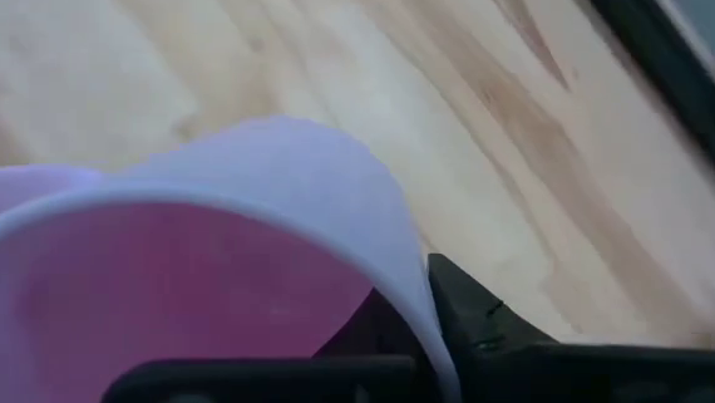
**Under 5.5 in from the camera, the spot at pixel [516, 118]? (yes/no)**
no

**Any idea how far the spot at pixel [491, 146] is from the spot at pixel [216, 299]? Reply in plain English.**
I get 7.1 in.

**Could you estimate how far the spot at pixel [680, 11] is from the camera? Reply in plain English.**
I'd estimate 9.6 in.

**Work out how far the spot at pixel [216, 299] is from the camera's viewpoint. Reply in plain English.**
Its depth is about 5.3 in.

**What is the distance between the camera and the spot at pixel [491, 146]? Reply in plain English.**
It's 9.6 in away.

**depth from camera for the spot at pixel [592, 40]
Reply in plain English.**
The camera is 9.7 in from the spot at pixel [592, 40].

